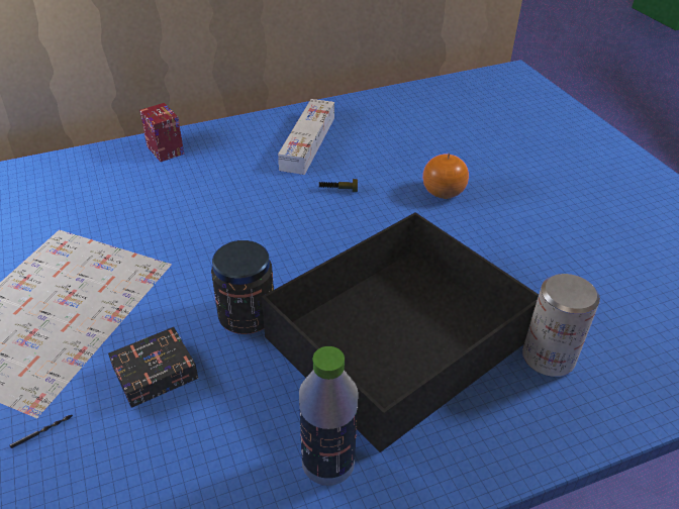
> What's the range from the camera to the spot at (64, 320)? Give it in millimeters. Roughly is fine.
914 millimeters
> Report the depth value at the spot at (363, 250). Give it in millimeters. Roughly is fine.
937 millimeters
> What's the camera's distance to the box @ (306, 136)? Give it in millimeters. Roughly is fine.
1207 millimeters
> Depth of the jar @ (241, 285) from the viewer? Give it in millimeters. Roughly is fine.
840 millimeters
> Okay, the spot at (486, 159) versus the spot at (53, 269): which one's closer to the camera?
The spot at (53, 269)
